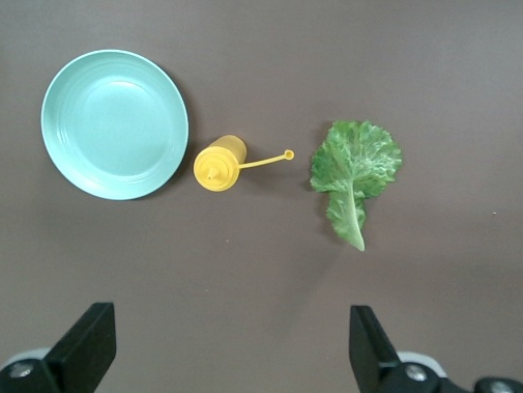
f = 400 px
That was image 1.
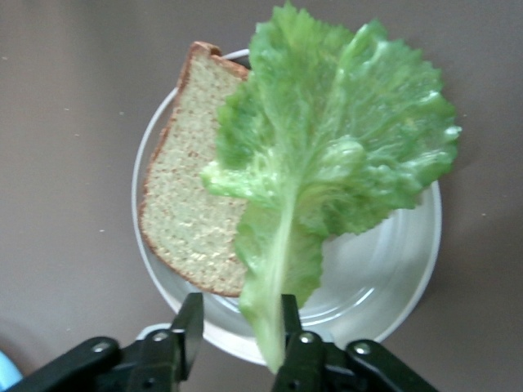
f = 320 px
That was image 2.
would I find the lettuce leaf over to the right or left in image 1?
right

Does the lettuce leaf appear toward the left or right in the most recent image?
right

